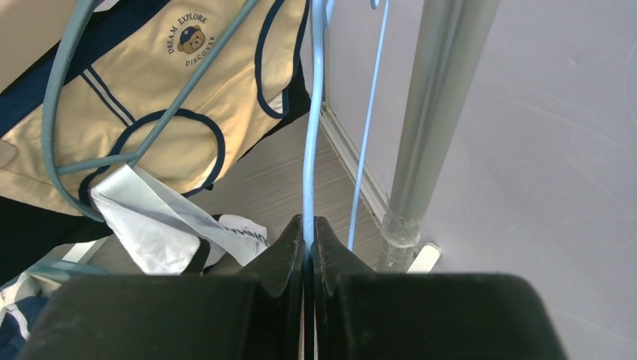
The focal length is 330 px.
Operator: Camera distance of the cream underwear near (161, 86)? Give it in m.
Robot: 0.252 meters.
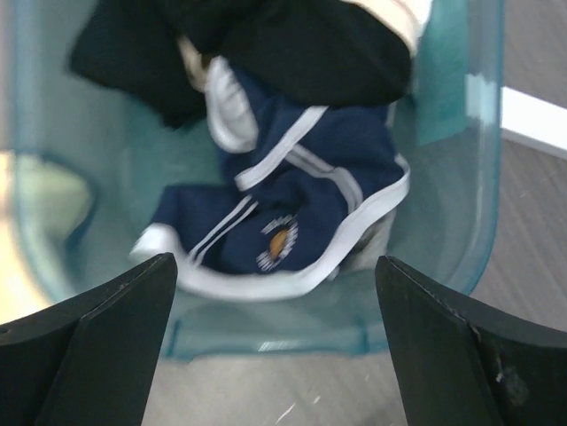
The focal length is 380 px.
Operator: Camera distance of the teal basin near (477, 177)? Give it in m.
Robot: 0.217 meters.
